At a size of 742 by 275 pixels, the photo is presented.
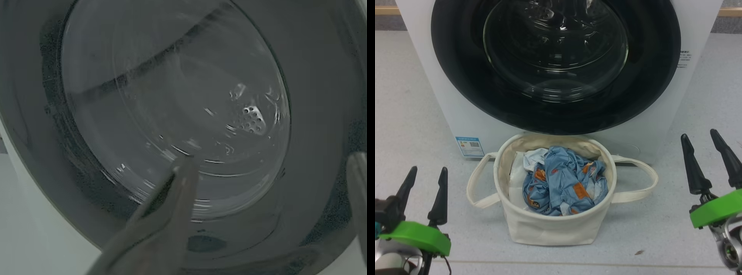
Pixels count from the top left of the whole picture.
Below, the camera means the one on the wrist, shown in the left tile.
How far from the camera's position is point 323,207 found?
374mm

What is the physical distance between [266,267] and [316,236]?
0.265 feet

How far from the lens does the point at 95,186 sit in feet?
1.81

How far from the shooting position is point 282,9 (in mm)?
322

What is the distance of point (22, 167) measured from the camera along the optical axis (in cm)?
63.2

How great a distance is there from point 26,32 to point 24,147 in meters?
0.15

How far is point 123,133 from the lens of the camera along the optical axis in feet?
1.81

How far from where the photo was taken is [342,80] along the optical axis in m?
0.31

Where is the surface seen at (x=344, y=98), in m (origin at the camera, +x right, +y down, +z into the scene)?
(0.140, -0.034, 0.317)

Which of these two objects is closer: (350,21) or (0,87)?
(350,21)

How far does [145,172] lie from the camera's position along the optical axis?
1.820 ft

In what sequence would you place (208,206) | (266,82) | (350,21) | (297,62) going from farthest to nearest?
1. (208,206)
2. (266,82)
3. (297,62)
4. (350,21)

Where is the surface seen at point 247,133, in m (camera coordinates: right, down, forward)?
(0.076, -0.004, 0.460)

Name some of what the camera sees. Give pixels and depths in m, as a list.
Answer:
- door (321, 65): 0.320 m

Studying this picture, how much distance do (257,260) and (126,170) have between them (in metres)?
0.22

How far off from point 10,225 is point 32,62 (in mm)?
884

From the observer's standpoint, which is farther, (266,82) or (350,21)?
(266,82)

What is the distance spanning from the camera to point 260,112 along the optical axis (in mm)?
437
